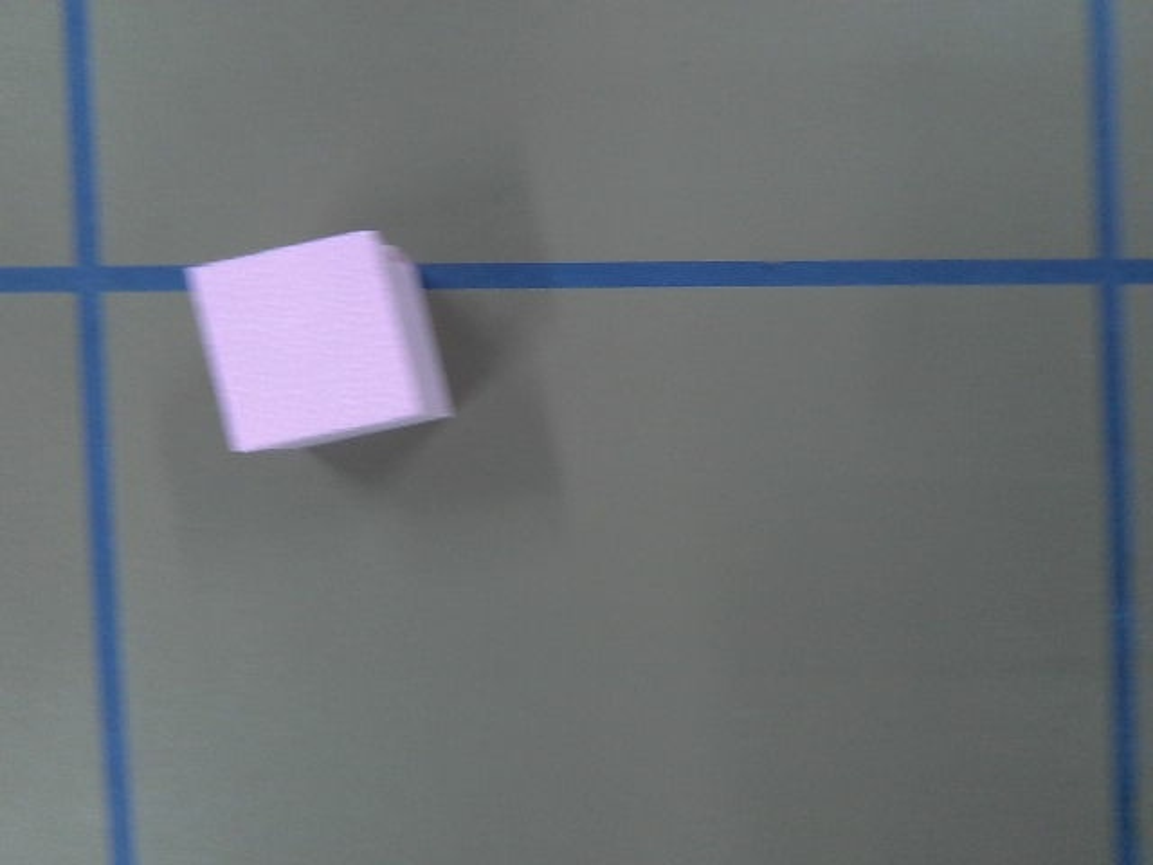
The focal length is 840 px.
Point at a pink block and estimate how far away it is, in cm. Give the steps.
Pixel: (317, 337)
Opposite edges: (298, 245), (341, 439)
Size in pixels = √((341 − 298)² + (439 − 245)²) = 199 px
Actual size ≈ 6.1 cm
Distance = focal length × actual size ÷ size in pixels = 840 × 6.1 ÷ 199 = 25.7 cm
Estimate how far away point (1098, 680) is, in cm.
32.6
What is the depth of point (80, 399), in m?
0.33
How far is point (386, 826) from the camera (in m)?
0.33
